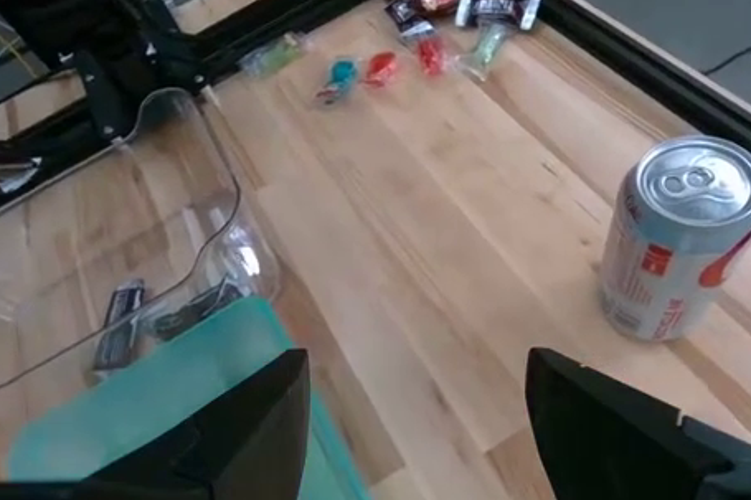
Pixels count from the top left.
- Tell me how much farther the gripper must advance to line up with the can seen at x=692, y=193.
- 0.150 m
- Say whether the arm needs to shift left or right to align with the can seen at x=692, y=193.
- right
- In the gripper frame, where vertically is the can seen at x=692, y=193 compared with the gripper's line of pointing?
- up: 0.006 m
